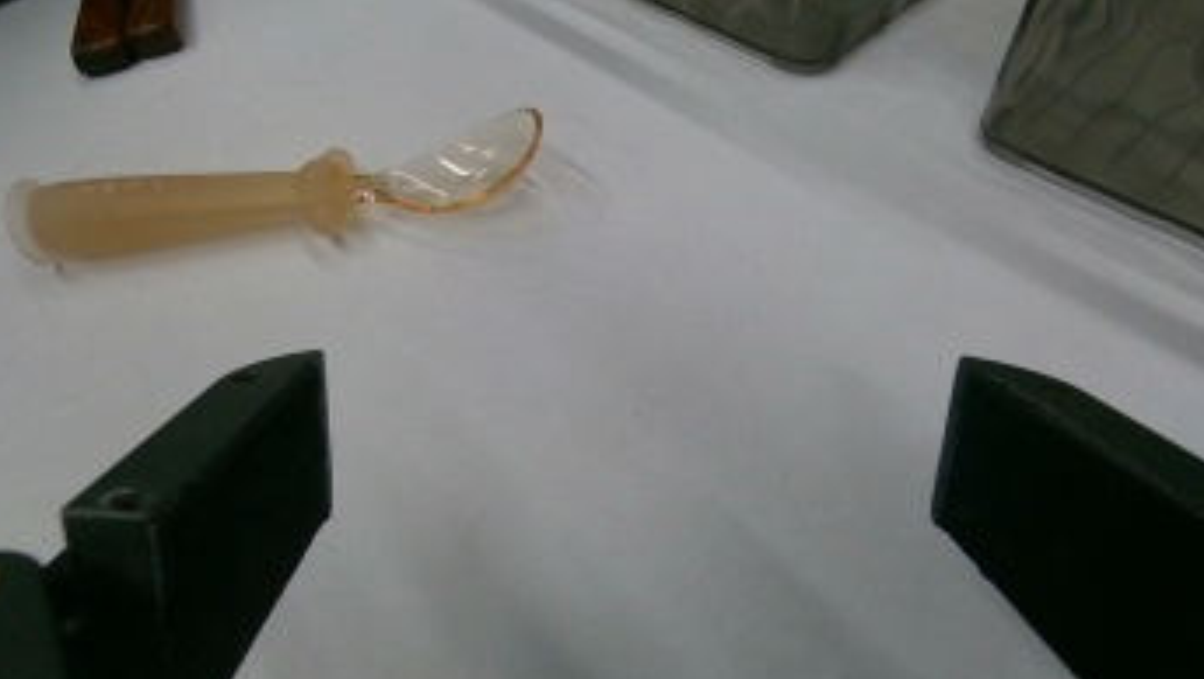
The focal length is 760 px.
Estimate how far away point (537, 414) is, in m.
0.150
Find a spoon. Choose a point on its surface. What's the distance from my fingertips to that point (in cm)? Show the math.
Where the fingertips would meet: pixel (615, 390), depth ≈ 11.2 cm
Spoon: pixel (99, 218), depth ≈ 18.1 cm
Ahead = object depth - fingertip depth = 18.1 - 11.2 = 6.9 cm
Right of the fingertips ≈ -11.8 cm
Down from the fingertips ≈ -3.6 cm
Total distance = sqrt(ahead^2 + right^2 + down^2) = sqrt(6.9^2 + (-11.8)^2 + (-3.6)^2) = 14.1 cm
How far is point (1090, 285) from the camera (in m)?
0.153
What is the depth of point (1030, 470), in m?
0.078
